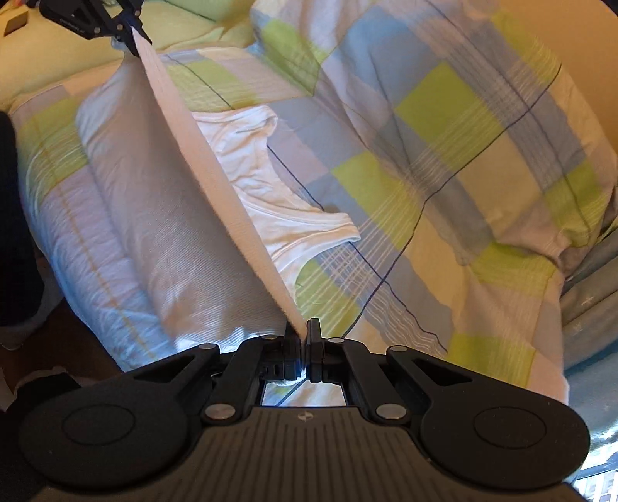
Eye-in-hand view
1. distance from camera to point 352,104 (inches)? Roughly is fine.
About 20 in.
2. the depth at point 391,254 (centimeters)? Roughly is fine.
The depth is 42 cm.
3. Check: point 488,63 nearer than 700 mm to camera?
Yep
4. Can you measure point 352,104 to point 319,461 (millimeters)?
approx 575 mm
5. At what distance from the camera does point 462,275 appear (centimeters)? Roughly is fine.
50 cm.
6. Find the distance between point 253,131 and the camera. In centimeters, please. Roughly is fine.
38 cm.
